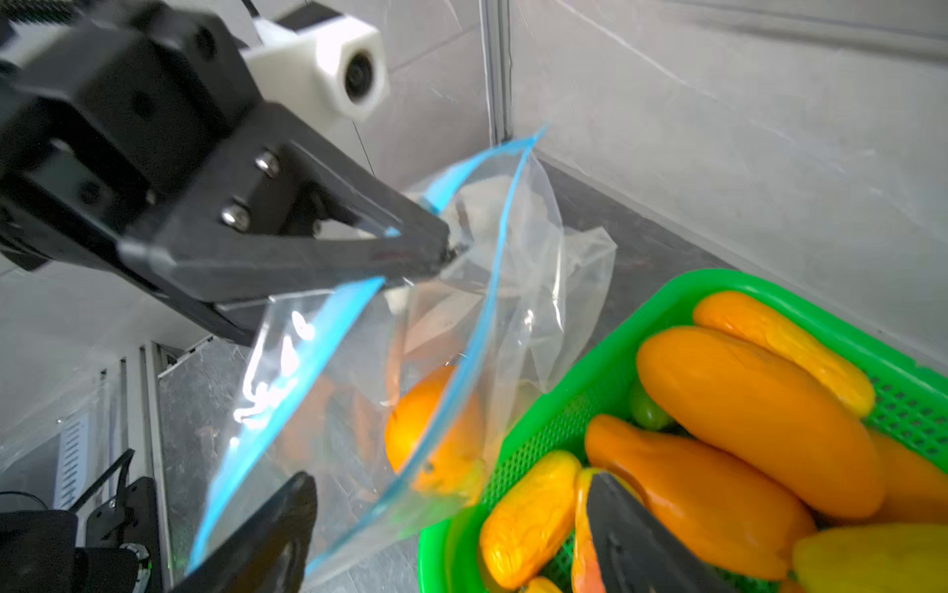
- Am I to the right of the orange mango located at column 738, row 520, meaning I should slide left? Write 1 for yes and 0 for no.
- 0
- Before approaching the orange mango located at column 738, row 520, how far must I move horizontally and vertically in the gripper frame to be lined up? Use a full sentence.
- The gripper should go 7.7 inches to the right and 5.7 inches down.
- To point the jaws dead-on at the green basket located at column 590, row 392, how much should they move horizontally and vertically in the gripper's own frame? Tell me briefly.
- It's 4.6 inches to the right and 4.4 inches down.
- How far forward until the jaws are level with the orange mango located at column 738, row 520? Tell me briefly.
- Still 3.2 inches.
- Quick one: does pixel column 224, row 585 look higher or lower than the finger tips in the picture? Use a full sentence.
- Pixel column 224, row 585 is lower in the picture.
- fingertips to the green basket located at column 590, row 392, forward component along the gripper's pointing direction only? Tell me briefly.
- 6.5 inches more.
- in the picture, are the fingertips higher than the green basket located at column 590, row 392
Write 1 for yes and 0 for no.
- 0.
